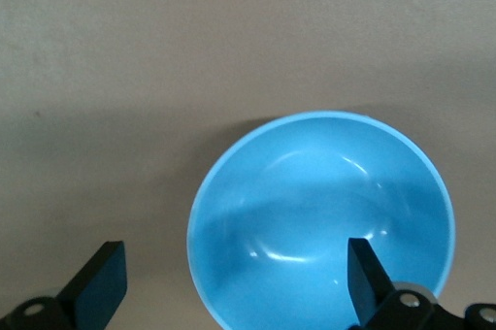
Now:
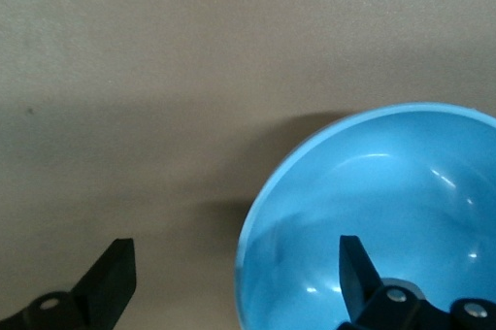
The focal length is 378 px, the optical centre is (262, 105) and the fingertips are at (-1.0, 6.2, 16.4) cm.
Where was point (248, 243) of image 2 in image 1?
[198, 225]
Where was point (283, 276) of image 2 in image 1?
[236, 250]
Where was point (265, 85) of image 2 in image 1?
[223, 95]
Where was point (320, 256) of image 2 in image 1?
[266, 234]
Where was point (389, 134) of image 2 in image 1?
[313, 134]
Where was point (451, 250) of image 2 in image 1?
[367, 228]
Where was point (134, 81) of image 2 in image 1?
[120, 90]
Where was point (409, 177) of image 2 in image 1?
[332, 168]
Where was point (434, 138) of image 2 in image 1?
[346, 136]
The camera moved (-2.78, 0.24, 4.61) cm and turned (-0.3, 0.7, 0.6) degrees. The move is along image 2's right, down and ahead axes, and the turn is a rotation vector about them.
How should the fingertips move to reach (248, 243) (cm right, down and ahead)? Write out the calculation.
Same point in image 1: (198, 225)
Lens distortion: small
Without the rotation = (198, 225) rotated by (0.3, -0.7, -0.6) degrees = (195, 224)
Disparity in x = 195 − 248 = -53 px
Pixels from centre = 195 − 262 = -67 px
Depth = (focal length × move right − pixels from centre × move ahead) ÷ disparity = (378 × (-2.78) − (-67) × 4.61) ÷ (-53) = (-1050.84 − (-308.87)) ÷ (-53) = -741.97 ÷ (-53) = 14.0 cm
Right of the camera = (x − centre x) × depth ÷ focal length = (248 − 262) × 14.0 ÷ 378 = -0.5 cm
Down from the camera = (y − centre y) × depth ÷ focal length = (243 − 105) × 14.0 ÷ 378 = 5.1 cm
Offset = (right, down, depth) − fingertips = (-0.5, 5.1, 14.0) − (-1.0, 6.2, 16.4) = (0.5, -1.1, -2.4) cm
Between the fingers? maybe
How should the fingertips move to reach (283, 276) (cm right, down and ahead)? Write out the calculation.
Same point in image 1: (236, 250)
Lens distortion: small
Without the rotation = (236, 250) rotated by (0.3, -0.7, -0.6) degrees = (233, 248)
Disparity in x = 233 − 283 = -50 px
Pixels from centre = 233 − 262 = -29 px
Depth = (focal length × move right − pixels from centre × move ahead) ÷ disparity = (378 × (-2.78) − (-29) × 4.61) ÷ (-50) = (-1050.84 − (-133.69)) ÷ (-50) = -917.15 ÷ (-50) = 18.3 cm
Right of the camera = (x − centre x) × depth ÷ focal length = (283 − 262) × 18.3 ÷ 378 = 1.0 cm
Down from the camera = (y − centre y) × depth ÷ focal length = (276 − 105) × 18.3 ÷ 378 = 8.3 cm
Offset = (right, down, depth) − fingertips = (1.0, 8.3, 18.3) − (-1.0, 6.2, 16.4) = (2.0, 2.1, 1.9) cm
Between the fingers? no
